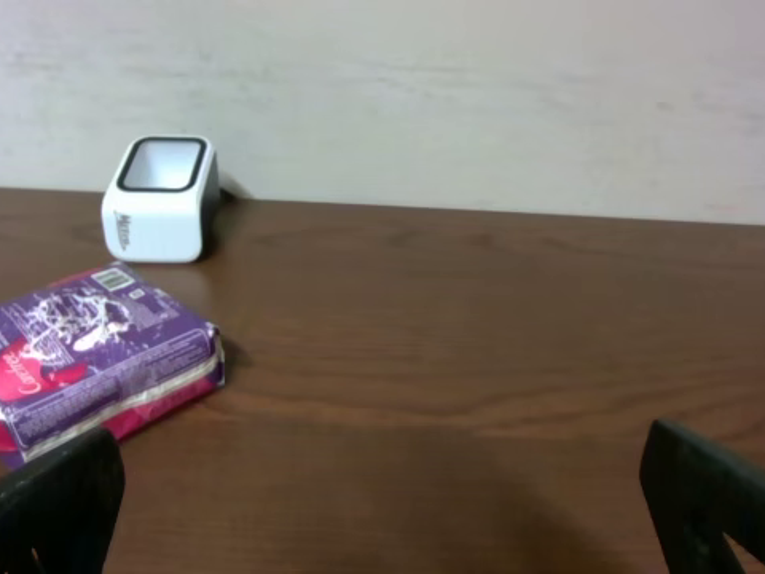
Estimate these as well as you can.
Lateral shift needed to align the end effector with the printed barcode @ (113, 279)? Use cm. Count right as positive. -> -17.8
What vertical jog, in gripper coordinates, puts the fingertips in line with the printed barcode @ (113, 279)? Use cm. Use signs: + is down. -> 7.1
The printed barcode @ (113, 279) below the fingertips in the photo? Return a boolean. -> False
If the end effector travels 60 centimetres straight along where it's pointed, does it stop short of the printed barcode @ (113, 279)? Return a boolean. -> False
